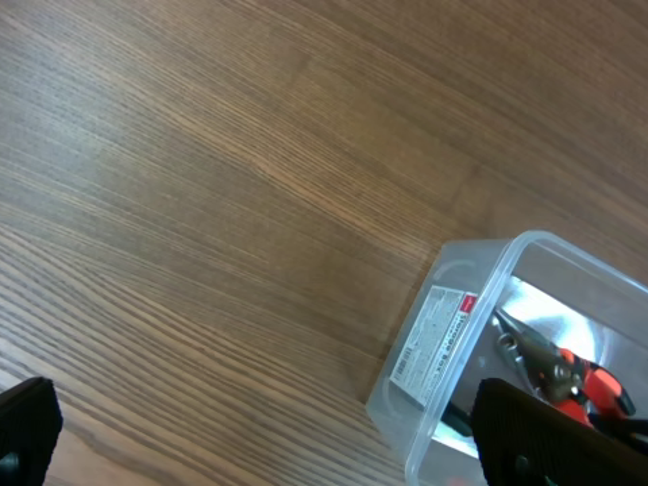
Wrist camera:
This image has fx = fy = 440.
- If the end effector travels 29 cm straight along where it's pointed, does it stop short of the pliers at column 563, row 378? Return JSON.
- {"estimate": false}
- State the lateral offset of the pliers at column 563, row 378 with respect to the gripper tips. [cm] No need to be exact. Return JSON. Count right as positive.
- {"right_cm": 25}
